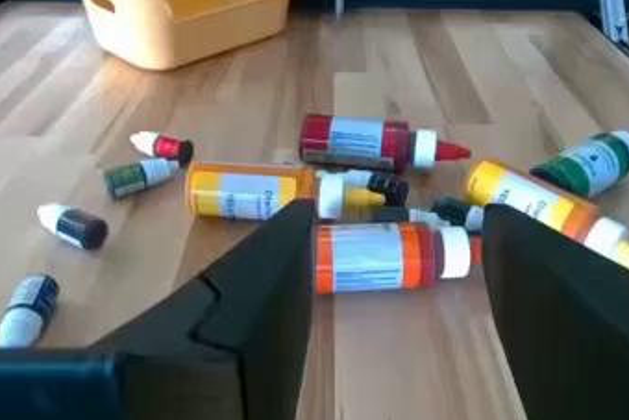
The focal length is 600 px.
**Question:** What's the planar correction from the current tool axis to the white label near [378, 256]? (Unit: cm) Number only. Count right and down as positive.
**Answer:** (0.1, 11.2)

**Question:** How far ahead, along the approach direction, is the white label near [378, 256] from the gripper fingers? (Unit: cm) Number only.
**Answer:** 17.2

